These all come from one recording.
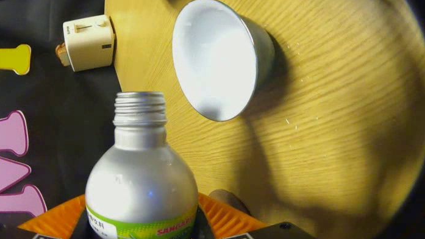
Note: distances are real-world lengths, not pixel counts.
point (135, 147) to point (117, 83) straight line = 51.3 cm
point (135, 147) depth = 8.6 cm
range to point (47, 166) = 33.8 cm
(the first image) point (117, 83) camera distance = 51.8 cm
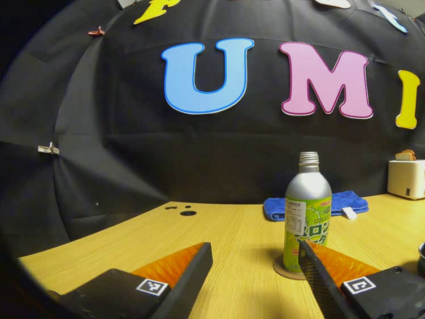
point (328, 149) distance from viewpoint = 47.2 cm
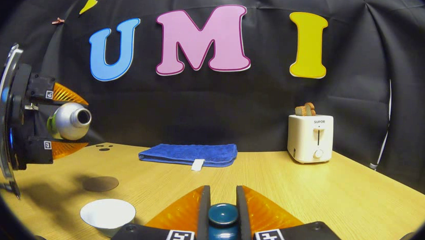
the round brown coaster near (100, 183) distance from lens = 28.5 cm
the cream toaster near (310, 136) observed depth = 35.8 cm
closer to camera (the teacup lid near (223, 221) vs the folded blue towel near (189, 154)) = The teacup lid
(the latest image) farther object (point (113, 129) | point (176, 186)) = Point (113, 129)
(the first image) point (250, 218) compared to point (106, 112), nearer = Point (250, 218)
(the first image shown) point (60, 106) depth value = 40.3 cm
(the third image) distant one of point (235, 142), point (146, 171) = Point (235, 142)
